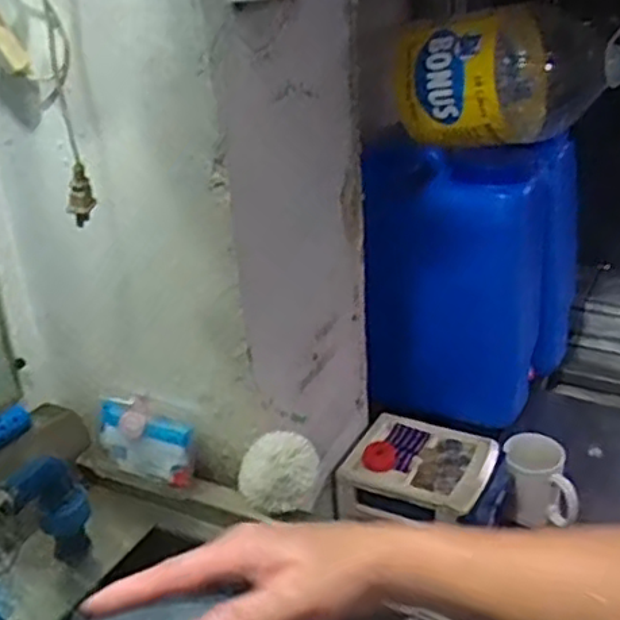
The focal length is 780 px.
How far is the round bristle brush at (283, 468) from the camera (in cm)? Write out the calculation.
Opposite edges: (277, 430), (277, 515)
True span across the view ≈ 7.7 cm
Span in pixels = 515 - 430 = 85 px
Depth = focal length * true span / span in pixels = 780 * 7.7 / 85 = 70.7 cm
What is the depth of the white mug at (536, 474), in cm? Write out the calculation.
Opposite edges: (535, 432), (535, 528)
True span across the view ≈ 12.6 cm
Span in pixels = 528 - 432 = 96 px
Depth = focal length * true span / span in pixels = 780 * 12.6 / 96 = 102.4 cm
